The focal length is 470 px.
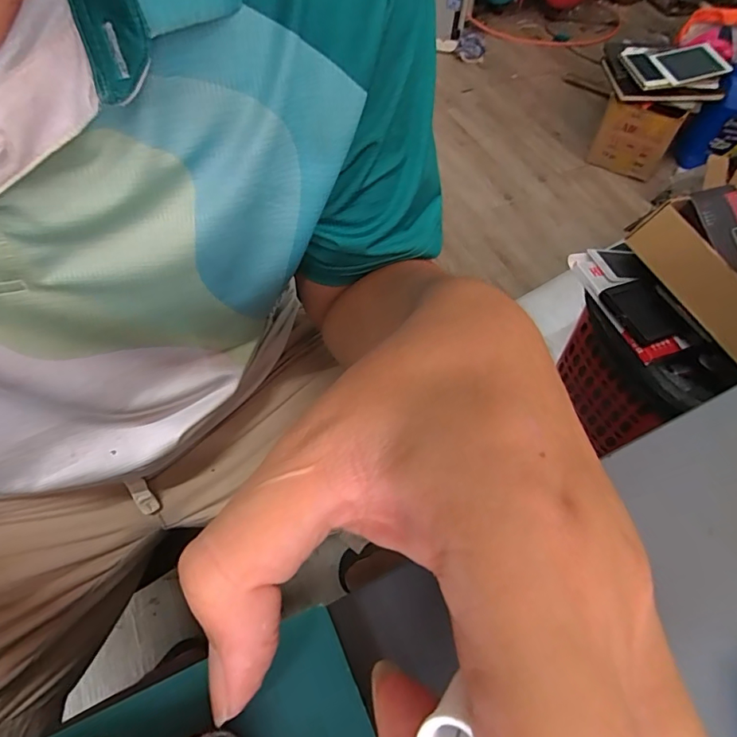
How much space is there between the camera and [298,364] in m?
0.426

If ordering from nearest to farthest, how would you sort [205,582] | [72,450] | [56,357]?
[205,582]
[56,357]
[72,450]

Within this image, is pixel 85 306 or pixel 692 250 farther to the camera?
pixel 692 250

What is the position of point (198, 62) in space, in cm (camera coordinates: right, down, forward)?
(-7.1, -12.8, 19.8)

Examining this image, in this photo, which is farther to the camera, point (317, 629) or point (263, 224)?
point (263, 224)

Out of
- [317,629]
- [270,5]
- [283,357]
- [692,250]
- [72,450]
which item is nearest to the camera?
[317,629]

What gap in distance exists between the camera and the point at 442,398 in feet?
0.369

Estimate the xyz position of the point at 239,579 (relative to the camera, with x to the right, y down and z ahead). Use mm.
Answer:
(-27, 44, 100)

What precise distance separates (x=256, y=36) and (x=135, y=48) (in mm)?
58

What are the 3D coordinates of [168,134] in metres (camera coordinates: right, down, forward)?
(-0.087, -0.102, 0.205)

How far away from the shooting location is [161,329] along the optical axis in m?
0.292

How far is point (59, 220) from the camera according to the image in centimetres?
21.3

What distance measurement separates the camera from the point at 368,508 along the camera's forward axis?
10.9cm

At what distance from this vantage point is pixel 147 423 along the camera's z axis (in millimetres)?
341

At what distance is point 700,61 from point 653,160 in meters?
0.285

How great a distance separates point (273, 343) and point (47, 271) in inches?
8.39

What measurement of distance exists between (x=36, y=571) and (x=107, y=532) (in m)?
0.051

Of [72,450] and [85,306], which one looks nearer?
[85,306]

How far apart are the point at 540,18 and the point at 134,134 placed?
2442 millimetres

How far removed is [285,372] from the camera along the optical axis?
0.423 meters

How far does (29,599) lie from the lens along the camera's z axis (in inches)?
13.39

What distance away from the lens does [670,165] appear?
1.539 m

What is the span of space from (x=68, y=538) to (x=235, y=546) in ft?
1.151
